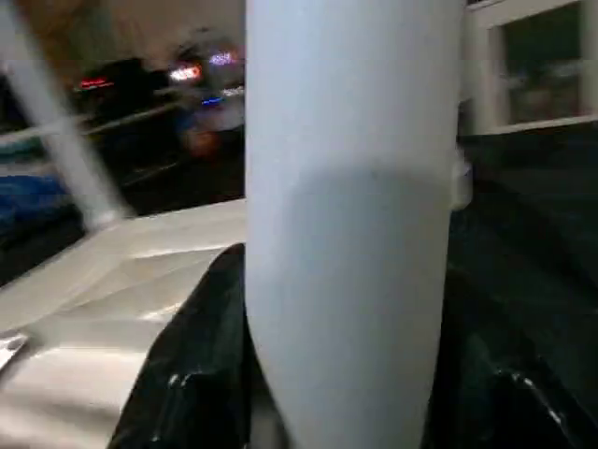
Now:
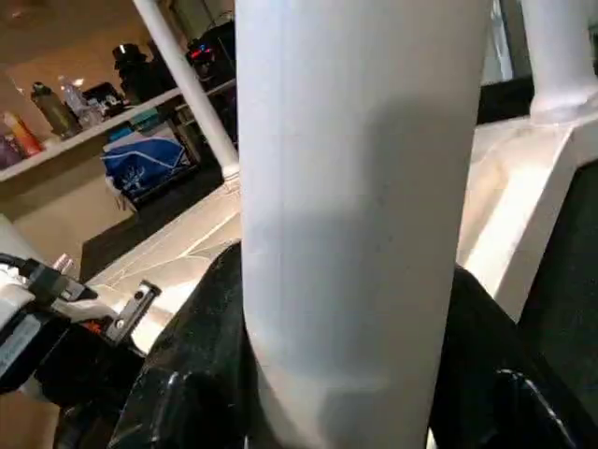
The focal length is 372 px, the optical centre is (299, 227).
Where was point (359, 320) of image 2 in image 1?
out of view
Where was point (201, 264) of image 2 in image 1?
[65, 328]
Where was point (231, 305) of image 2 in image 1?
on the gripper
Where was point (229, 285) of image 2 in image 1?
on the gripper
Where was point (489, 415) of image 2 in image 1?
on the gripper
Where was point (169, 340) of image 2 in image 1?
on the gripper
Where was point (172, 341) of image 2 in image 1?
on the gripper
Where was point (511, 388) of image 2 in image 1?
on the gripper
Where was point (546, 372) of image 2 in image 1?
on the gripper
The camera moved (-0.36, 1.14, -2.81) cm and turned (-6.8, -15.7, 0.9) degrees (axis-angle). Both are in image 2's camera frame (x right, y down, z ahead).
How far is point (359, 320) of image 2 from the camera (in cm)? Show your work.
Same point in image 1: out of view, so can't triangulate
Estimated depth ≈ 6.5 cm
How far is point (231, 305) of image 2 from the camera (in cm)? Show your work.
Same point in image 1: it moves with the camera, so can't triangulate
Estimated depth ≈ 7.5 cm
